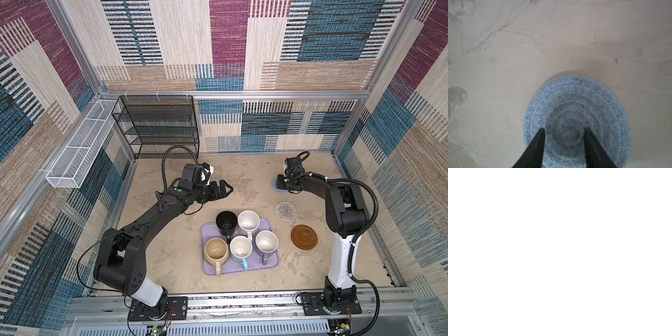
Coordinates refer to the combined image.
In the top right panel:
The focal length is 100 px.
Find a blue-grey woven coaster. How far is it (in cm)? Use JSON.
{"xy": [577, 98], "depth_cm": 10.3}
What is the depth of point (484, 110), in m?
0.127
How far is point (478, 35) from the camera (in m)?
0.142
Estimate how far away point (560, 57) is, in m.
0.117
